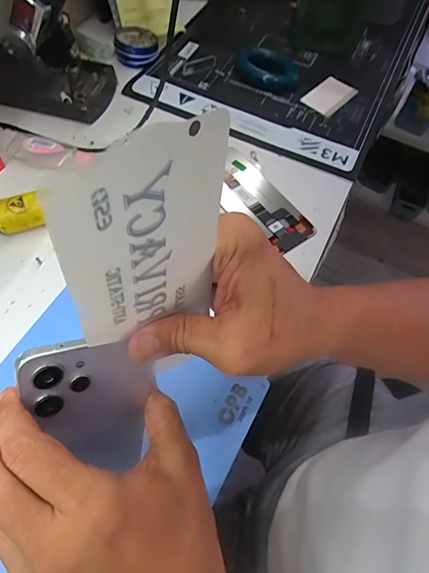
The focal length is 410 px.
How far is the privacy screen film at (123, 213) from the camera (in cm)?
17.9
